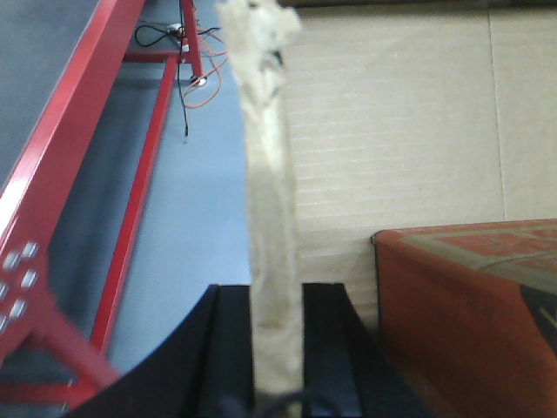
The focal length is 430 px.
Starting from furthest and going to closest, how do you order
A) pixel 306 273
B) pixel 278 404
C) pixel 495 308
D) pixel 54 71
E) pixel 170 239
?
pixel 170 239, pixel 54 71, pixel 306 273, pixel 495 308, pixel 278 404

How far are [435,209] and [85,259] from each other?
0.99 meters

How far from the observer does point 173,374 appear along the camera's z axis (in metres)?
0.08

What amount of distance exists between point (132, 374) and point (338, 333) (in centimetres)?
4.1

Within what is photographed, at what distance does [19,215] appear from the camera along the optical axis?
0.58 m

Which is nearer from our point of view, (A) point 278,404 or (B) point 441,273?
(A) point 278,404

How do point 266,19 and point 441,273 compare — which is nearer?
point 266,19

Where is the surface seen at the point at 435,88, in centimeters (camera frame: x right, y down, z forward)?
(10.6, -6.5, 27.4)

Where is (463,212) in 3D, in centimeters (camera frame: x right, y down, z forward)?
(12.1, 1.3, 26.9)

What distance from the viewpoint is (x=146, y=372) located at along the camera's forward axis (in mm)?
78

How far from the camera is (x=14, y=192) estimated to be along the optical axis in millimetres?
588

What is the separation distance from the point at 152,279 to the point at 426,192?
2.988 feet

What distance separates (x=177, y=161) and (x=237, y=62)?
1.07 meters

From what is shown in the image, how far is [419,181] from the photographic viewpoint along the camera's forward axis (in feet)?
0.89

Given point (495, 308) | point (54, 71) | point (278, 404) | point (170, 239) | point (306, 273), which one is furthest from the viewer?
point (170, 239)

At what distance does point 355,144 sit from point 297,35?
0.253 feet

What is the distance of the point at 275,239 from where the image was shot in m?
0.08

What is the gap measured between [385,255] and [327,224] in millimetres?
40

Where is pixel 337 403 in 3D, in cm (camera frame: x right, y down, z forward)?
(1.2, 3.6, 7.4)

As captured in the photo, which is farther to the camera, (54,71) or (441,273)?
(54,71)

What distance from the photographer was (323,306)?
10.0 centimetres

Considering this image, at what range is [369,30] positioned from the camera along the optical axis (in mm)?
275

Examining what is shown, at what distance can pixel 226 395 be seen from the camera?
0.258ft
